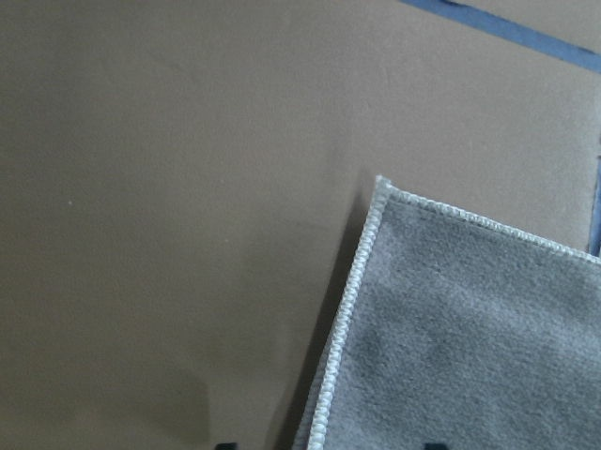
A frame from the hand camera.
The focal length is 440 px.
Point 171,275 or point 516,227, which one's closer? point 171,275
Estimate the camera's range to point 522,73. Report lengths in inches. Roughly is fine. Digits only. 8
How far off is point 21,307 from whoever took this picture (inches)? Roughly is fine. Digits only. 6
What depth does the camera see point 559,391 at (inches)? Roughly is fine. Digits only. 8
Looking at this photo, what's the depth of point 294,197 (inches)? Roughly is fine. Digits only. 7
